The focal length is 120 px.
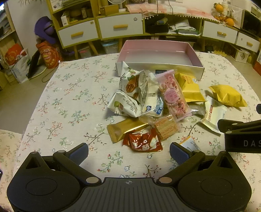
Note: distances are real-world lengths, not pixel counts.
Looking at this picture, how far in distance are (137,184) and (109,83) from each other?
329 mm

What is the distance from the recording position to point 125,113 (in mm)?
266

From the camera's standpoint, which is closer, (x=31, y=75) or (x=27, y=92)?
(x=27, y=92)

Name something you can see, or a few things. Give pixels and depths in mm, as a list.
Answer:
- empty pink-lined box (194, 53): 360 mm
- pink rice bar (175, 94): 223 mm
- gold bar (124, 129): 245 mm
- table (71, 92): 356 mm
- white packet (213, 115): 233 mm
- wafer (166, 127): 216 mm

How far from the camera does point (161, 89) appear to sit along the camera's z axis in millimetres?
237

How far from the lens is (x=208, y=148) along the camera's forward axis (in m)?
0.201

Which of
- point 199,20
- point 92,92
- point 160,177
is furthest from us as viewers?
point 199,20

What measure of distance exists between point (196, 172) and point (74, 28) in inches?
48.24

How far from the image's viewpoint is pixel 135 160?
0.210m

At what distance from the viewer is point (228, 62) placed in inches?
16.18

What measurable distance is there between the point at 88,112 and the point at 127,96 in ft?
0.362

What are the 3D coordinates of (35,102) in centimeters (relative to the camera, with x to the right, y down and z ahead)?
(-83.4, -4.6, 87.2)

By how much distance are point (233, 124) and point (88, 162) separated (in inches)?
9.64

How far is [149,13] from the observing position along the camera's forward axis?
812 millimetres

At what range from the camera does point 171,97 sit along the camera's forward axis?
0.745 feet

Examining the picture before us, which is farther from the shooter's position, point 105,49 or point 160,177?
point 105,49

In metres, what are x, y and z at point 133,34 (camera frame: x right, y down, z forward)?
(0.028, -0.635, 0.970)

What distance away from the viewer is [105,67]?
1.373ft
